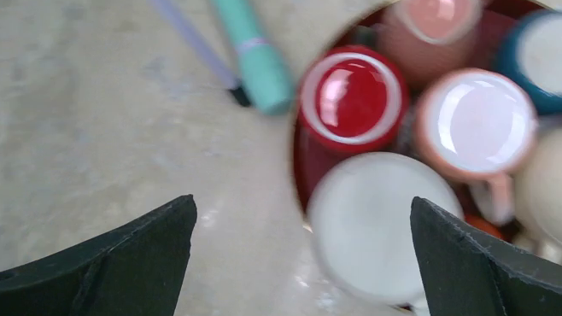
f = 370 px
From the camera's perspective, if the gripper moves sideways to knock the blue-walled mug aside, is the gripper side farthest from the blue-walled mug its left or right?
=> left
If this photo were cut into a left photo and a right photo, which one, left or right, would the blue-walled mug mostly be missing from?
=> left
